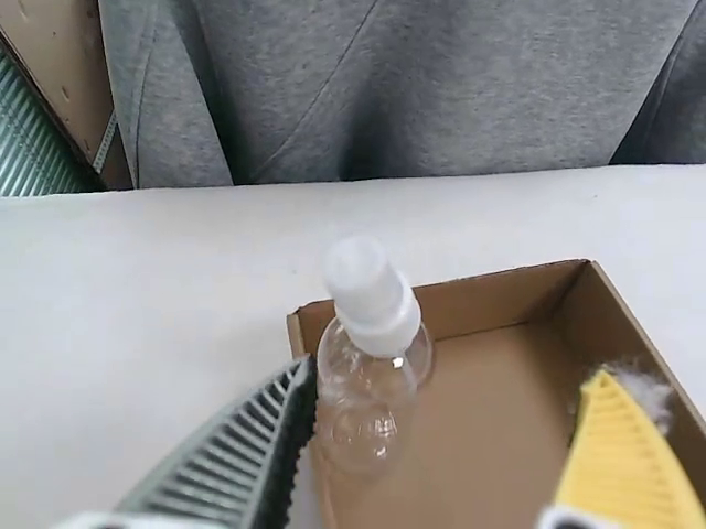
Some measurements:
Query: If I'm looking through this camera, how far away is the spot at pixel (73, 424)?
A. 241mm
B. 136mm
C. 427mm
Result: A
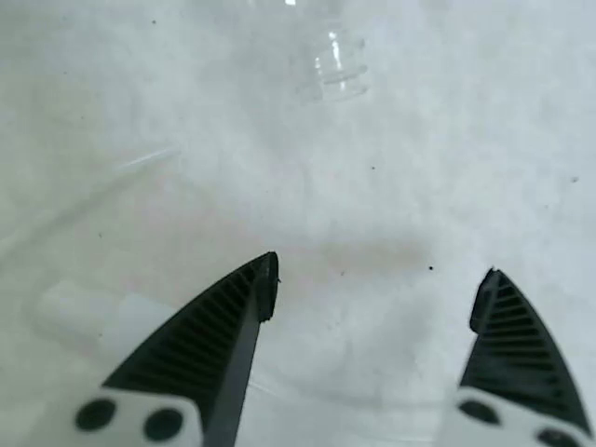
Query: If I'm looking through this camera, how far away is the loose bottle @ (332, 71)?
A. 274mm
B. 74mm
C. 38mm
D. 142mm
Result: D
